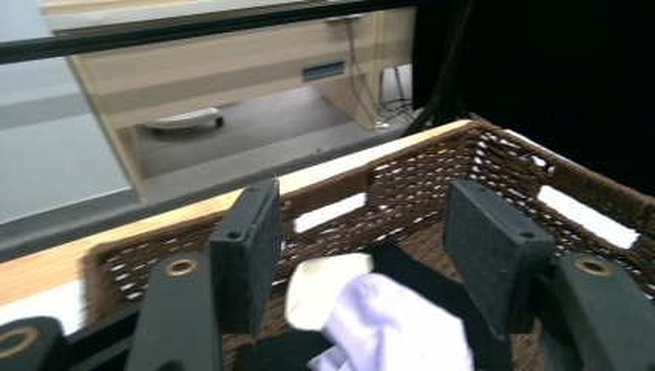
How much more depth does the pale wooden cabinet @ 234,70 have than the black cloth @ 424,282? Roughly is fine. Around 43 in.
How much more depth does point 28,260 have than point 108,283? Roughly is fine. Around 6 in.
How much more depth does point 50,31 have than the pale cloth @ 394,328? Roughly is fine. Around 29 in.
